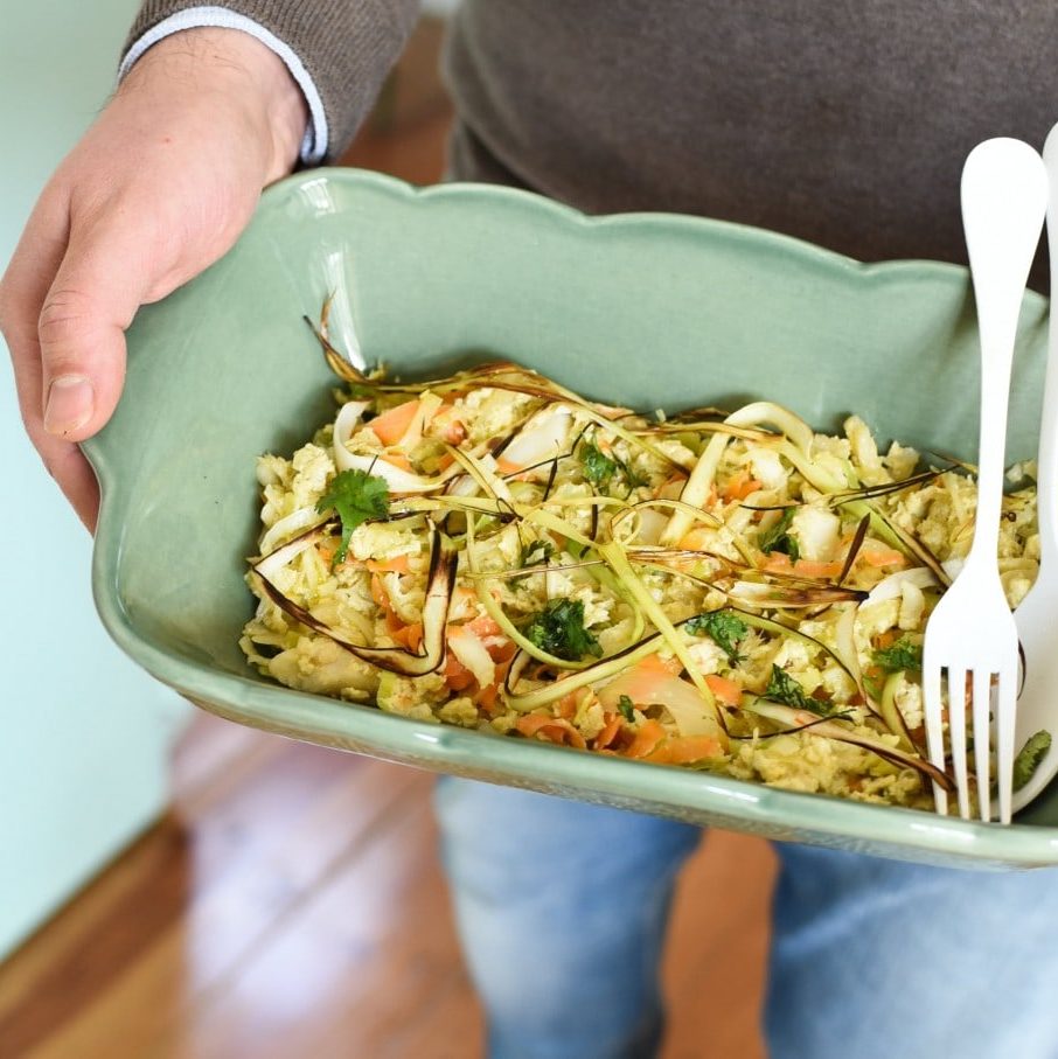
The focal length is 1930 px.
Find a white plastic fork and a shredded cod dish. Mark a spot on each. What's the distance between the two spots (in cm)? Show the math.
White plastic fork: pixel (979, 586), depth ≈ 63.1 cm
Shredded cod dish: pixel (621, 578), depth ≈ 64.1 cm
Offset in the image plane ≈ 11.6 cm
Depth offset = 64.1 − 63.1 = 1.0 cm
Total distance = √(offset in the image plane² + depth offset²) = √(11.6² + 1.0²) = 11.6 cm
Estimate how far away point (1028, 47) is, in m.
0.665
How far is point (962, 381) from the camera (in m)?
0.684
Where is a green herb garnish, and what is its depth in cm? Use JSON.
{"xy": [354, 503], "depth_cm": 65.9}
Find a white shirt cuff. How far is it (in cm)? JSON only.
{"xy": [270, 41], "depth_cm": 69.8}
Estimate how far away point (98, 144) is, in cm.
65.0
